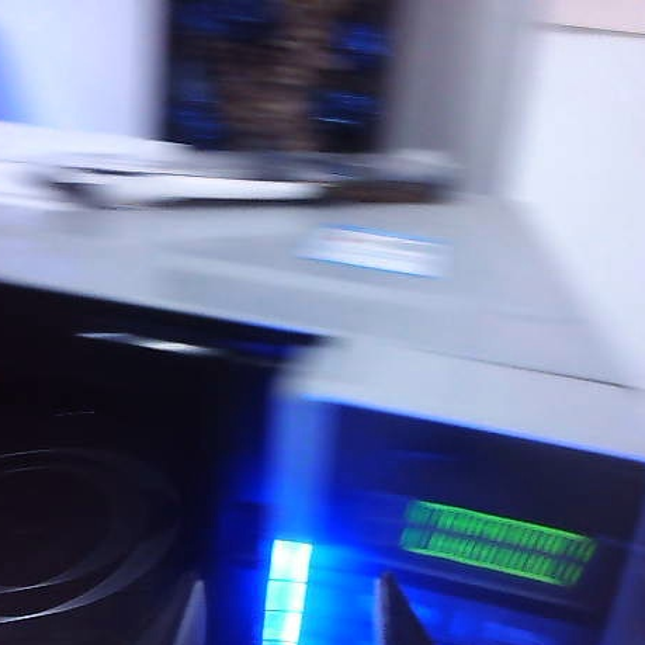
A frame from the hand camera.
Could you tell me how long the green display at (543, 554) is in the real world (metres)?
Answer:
About 0.039 m.
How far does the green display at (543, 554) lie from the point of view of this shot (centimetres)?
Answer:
Approximately 13.9 cm.
